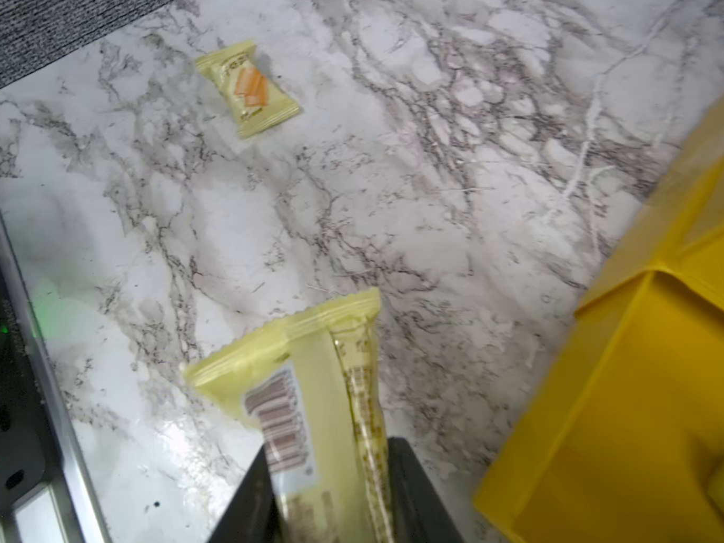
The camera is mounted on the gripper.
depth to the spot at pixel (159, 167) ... 0.281 m
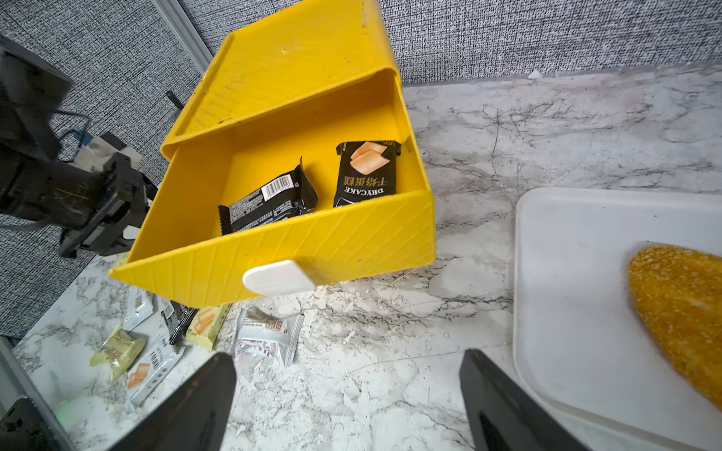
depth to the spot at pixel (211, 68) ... 0.259 m
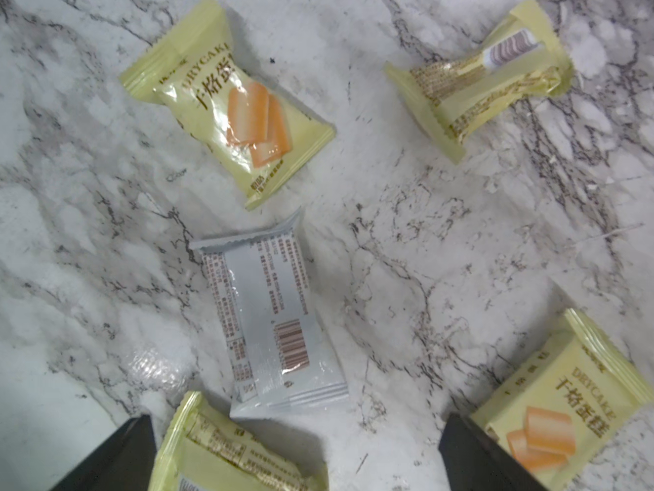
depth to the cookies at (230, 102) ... 0.133 m
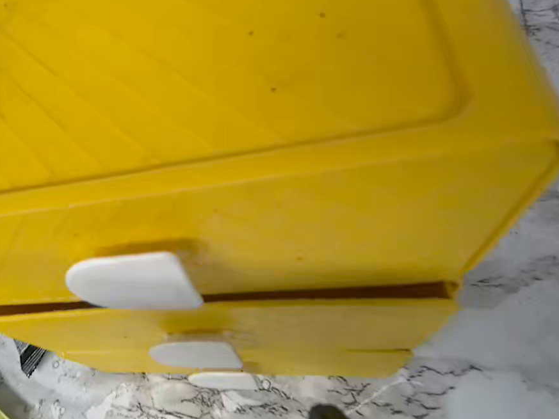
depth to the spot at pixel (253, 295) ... 0.153 m
